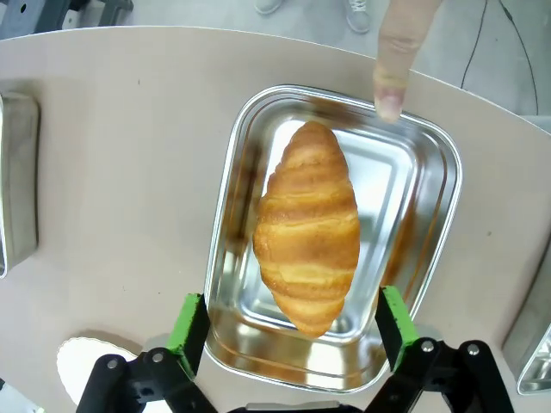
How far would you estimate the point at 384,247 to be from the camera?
0.714ft

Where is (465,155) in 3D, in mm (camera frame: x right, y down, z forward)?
(138, -42, 195)

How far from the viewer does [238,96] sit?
20.5cm

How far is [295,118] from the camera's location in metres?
0.200

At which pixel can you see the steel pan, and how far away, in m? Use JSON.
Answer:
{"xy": [436, 243], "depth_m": 0.159}

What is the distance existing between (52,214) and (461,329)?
398 millimetres

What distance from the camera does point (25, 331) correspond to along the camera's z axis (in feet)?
1.010

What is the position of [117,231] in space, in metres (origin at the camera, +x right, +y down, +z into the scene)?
(-0.137, 0.016, 0.244)

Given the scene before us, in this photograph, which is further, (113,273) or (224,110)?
(113,273)

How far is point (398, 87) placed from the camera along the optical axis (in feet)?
0.431

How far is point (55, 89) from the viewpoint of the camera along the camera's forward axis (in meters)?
0.219

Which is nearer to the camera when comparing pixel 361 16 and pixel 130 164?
pixel 130 164

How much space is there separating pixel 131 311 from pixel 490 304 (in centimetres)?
32.9

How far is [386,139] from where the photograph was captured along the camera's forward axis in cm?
19.4

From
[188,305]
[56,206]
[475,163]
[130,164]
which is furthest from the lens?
[56,206]

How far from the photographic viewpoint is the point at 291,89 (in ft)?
0.481

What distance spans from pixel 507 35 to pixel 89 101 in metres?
1.417

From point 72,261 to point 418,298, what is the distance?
0.990 feet
